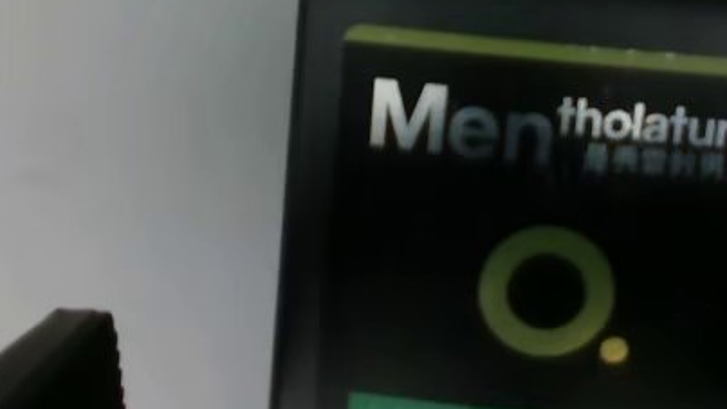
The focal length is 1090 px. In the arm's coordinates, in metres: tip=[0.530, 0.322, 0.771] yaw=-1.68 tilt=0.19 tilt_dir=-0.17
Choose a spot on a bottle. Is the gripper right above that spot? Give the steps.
Bottle: at (552, 231)
Going straight down, the gripper lands at: (472, 325)
Error right in the image ≈ 0.010 m
Error up in the image ≈ 0.011 m
Image right, in the arm's axes = (cos(yaw), sin(yaw)) = (cos(-1.68), sin(-1.68)) = (-0.109, -0.994)
Image up, in the arm's axes = (-sin(yaw), cos(yaw)) = (0.994, -0.109)
Move = error right × image right + error up × image up = 0.010 × (-0.109, -0.994) + 0.011 × (0.994, -0.109) = (0.010, -0.011) m
Goal = tip + move = (0.530, 0.322) + (0.010, -0.011) = (0.540, 0.311) m
Length of the move = √(0.010² + (-0.011)²) = 0.015 m
Lined up (within 0.02 m)? 0.015 < 0.02, so yes
